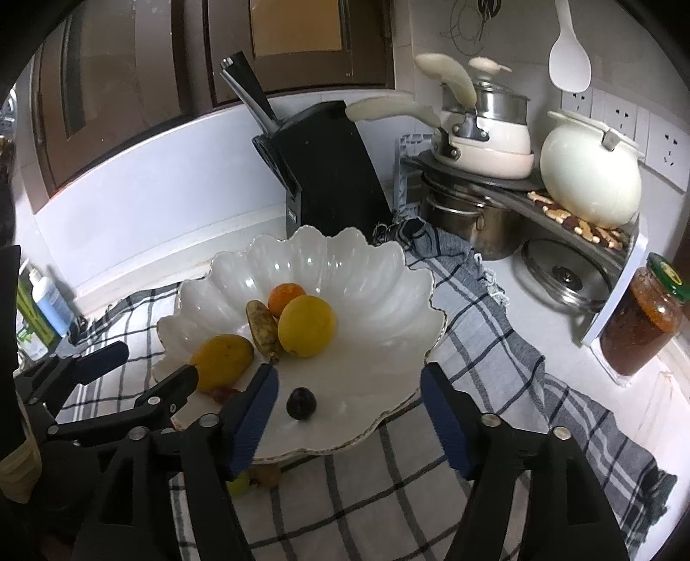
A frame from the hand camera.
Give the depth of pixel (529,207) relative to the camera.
The distance between the lens and pixel (529,207) is 25.5 cm.
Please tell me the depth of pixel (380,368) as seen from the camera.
Along the camera's viewing axis, pixel (380,368) is 24.7 cm out.
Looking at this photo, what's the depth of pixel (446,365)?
Pixel (446,365) appears at a camera distance of 25.4 cm.
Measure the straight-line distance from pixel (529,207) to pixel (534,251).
The 3D distance between pixel (529,207) and pixel (534,251) comes to 9.2 cm.
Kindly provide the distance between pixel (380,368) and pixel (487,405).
A straight line from pixel (380,368) to pixel (487,405) would be 11.2 cm long.
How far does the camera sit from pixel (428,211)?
Pixel (428,211) is at a depth of 39.9 cm.
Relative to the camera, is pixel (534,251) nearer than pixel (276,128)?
no
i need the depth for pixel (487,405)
Seen from the camera, pixel (487,405) lies at a depth of 21.3 cm.
